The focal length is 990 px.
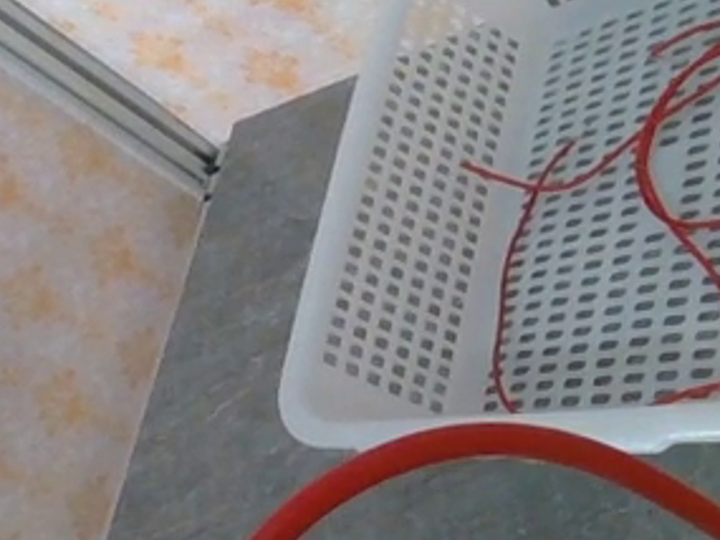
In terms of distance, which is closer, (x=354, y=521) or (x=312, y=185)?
(x=354, y=521)

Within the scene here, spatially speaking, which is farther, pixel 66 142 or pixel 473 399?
pixel 66 142

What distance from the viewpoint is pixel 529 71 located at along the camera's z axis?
635 mm

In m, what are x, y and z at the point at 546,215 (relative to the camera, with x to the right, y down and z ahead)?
(0.101, -0.029, 0.575)

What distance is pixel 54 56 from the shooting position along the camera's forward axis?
2.671 ft

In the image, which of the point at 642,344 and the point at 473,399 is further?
the point at 473,399

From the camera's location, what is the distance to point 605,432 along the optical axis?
0.36m

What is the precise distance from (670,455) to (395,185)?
0.20 m

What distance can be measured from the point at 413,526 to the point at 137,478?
0.899 feet

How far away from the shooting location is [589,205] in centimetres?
55.6

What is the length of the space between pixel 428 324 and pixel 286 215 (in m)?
0.24

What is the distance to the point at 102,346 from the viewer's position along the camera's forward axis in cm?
83.3

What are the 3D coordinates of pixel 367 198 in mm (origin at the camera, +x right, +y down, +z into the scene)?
(3, -38, 547)

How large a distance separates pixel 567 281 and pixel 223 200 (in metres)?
0.37

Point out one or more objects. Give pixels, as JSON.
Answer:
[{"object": "red cable", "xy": [526, 445]}]

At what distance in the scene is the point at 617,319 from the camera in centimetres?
50.8

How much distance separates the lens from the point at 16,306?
0.78 meters

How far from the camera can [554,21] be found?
2.101 ft
